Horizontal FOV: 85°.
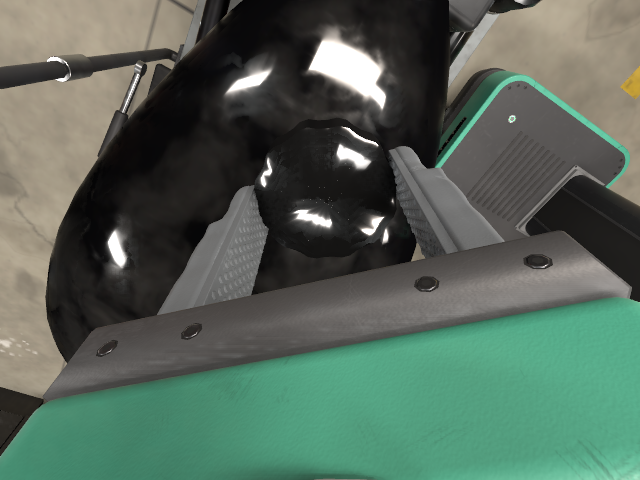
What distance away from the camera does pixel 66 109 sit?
1.217 metres

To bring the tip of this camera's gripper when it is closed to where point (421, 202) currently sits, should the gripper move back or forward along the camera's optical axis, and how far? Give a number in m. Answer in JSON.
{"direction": "back", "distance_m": 0.065}

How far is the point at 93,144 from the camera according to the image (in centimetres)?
128.0

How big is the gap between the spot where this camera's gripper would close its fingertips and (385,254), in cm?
13.9

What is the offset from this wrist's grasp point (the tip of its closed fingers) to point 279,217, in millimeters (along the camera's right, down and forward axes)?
(-23, 16, -10)

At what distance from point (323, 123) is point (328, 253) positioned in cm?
6.6

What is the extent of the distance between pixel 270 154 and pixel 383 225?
0.067 meters

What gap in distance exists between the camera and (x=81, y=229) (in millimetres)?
282

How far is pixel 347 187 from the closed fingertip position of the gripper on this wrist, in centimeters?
2.2

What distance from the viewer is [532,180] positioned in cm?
107.1

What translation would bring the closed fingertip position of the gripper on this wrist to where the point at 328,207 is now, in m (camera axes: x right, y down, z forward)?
(0.001, 0.011, -0.014)

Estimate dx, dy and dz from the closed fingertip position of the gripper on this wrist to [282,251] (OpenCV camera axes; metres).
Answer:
(-0.033, 0.036, 0.093)

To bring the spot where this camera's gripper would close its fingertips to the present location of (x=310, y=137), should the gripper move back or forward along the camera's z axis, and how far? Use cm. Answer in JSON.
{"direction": "back", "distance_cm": 2.9}

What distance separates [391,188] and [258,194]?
2.56 inches

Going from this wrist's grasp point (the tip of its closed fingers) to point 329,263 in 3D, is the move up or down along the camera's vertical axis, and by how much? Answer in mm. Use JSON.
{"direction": "down", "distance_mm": 47}

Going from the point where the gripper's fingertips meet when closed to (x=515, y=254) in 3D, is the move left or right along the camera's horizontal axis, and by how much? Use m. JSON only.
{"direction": "right", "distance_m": 0.035}

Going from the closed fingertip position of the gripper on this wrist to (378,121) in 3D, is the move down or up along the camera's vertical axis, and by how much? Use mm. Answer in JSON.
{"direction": "up", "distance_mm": 65}

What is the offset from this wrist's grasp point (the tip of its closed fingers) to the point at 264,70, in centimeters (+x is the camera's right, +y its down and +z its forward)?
(-4.4, -9.6, 6.9)

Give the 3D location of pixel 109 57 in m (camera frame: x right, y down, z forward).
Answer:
(-0.433, -0.375, 0.713)

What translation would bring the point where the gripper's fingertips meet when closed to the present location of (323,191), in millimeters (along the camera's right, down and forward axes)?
(-1, 4, -18)
